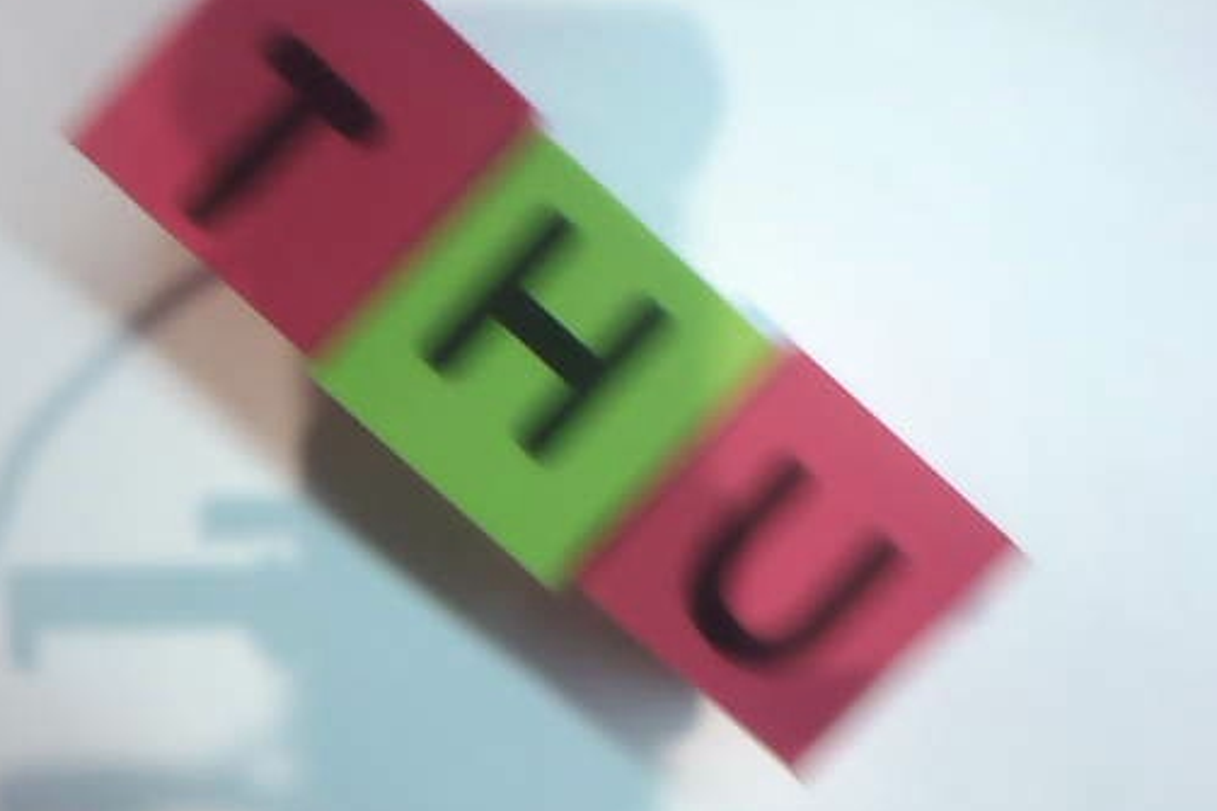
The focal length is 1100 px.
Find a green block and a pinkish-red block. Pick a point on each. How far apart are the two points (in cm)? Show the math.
Green block: pixel (545, 398), depth ~ 16.8 cm
Pinkish-red block: pixel (298, 131), depth ~ 16.3 cm
Offset in the image plane ~ 5.3 cm
Depth offset = 16.8 - 16.3 = 0.5 cm
Total distance = sqrt(offset in the image plane**2 + depth offset**2) = sqrt(5.3**2 + 0.5**2) = 5.3 cm
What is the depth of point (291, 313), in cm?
16.5
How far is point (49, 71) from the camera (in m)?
0.209
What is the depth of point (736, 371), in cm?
16.9
